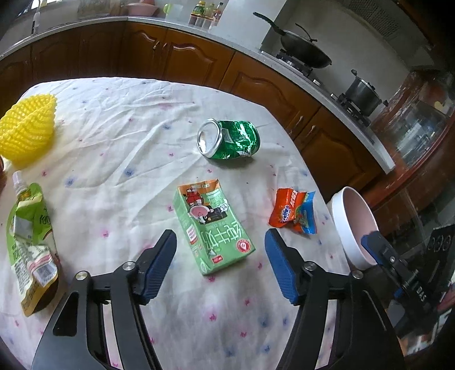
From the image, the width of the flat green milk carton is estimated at 5 cm.
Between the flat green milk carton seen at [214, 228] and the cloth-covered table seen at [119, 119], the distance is 21 cm.
